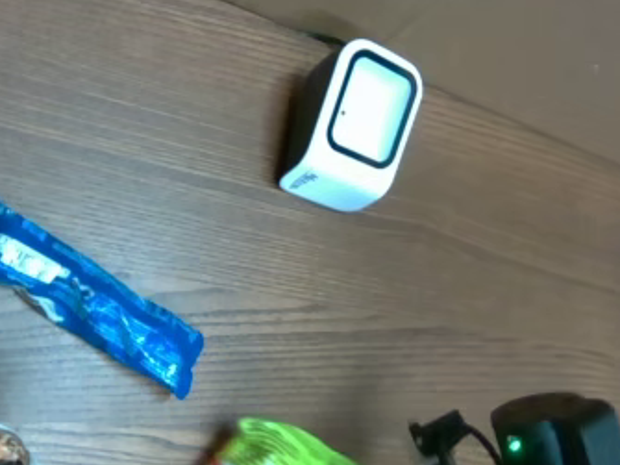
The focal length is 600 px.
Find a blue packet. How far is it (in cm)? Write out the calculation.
Position in the image: (6, 249)
Edges: (64, 327), (98, 267)
Size in pixels = √((98 − 64)² + (327 − 267)²) = 69 px
True size ≈ 5.0 cm
Distance = focal length × true size ÷ size in pixels = 600 × 5.0 ÷ 69 = 43.5 cm
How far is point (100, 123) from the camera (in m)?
0.470
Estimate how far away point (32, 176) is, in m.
0.443
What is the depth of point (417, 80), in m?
0.513
